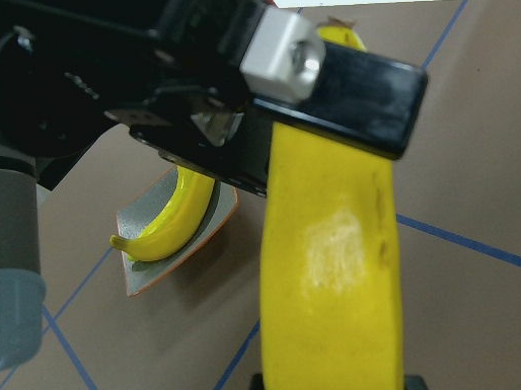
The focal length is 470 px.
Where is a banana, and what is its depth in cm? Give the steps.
Position in the image: (330, 298)
Endpoints: (261, 256), (397, 256)
Size in pixels = 397 - 261 = 136 px
True size ≈ 4.0 cm
Distance from the camera = focal length × true size / size in pixels = 470 × 4.0 / 136 = 13.8 cm
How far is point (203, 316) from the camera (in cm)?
64.1
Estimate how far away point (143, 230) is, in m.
0.712
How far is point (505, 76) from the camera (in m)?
0.621
